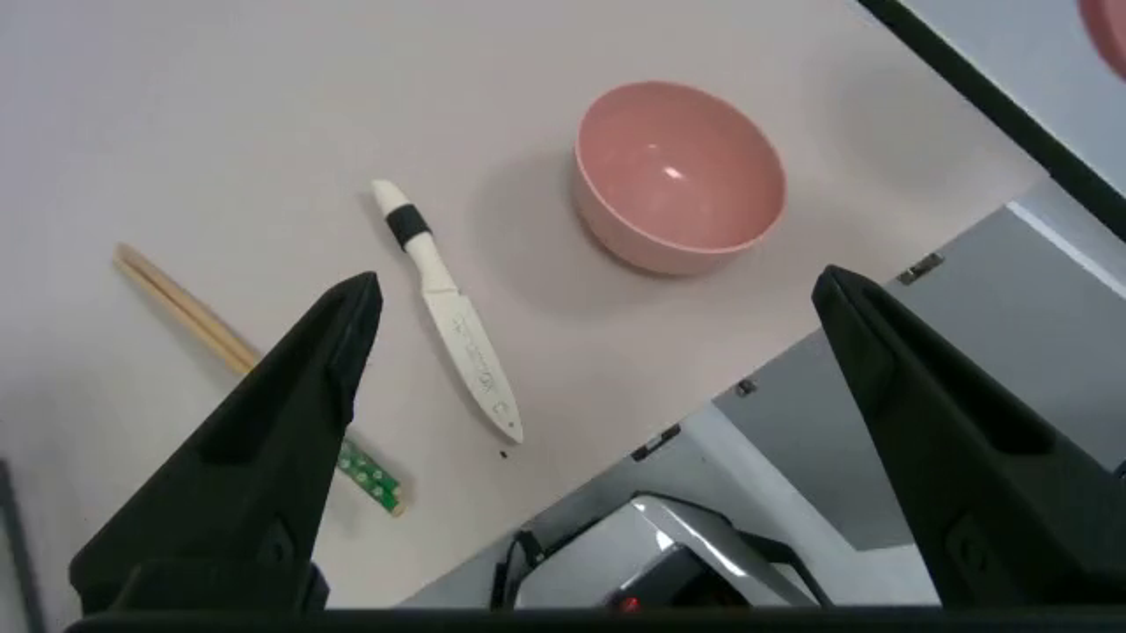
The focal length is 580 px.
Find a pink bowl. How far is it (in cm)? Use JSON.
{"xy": [678, 183], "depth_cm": 45.3}
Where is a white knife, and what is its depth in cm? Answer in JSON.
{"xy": [454, 317], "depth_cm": 36.9}
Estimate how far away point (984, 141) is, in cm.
59.6
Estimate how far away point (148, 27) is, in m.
0.44
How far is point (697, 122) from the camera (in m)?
0.43
